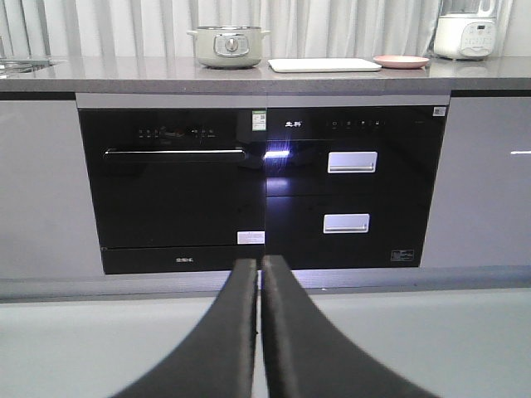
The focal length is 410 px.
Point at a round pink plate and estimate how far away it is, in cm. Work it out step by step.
Pixel: (387, 61)
Edges: (375, 62), (427, 62)
Apparent size = 427 − 375 = 52 px
True size ≈ 17.8 cm
Distance = focal length × true size / apparent size = 410 × 17.8 / 52 = 140.3 cm
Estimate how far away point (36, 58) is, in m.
1.725
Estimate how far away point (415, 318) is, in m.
1.468
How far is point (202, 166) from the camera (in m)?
1.367
